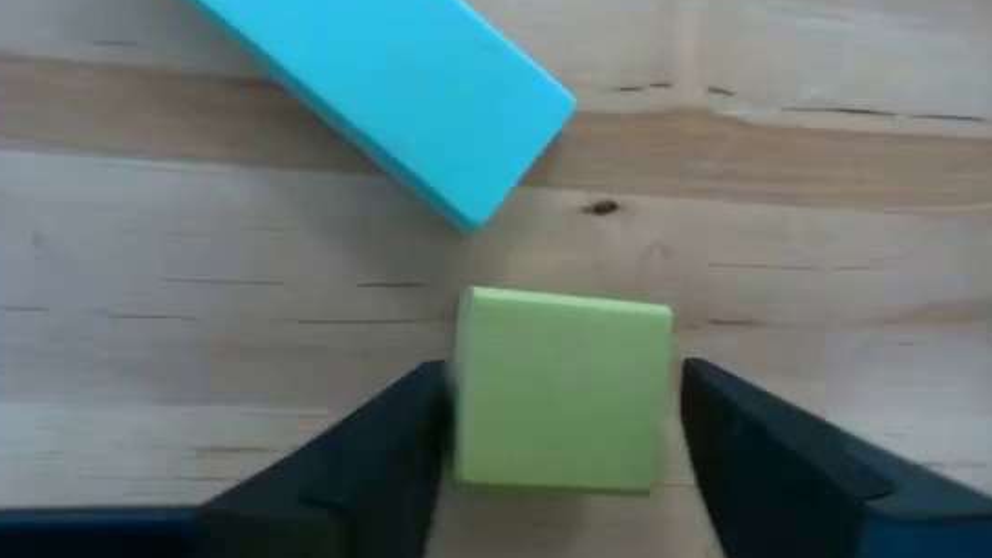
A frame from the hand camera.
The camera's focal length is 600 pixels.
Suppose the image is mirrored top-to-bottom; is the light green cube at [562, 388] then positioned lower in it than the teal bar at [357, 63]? No.
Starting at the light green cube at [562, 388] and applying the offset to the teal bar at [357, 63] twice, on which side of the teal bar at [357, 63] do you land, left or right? Left.
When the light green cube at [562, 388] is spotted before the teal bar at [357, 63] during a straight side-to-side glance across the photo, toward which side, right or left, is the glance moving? Left.
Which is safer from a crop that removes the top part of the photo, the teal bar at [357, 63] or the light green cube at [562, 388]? The light green cube.
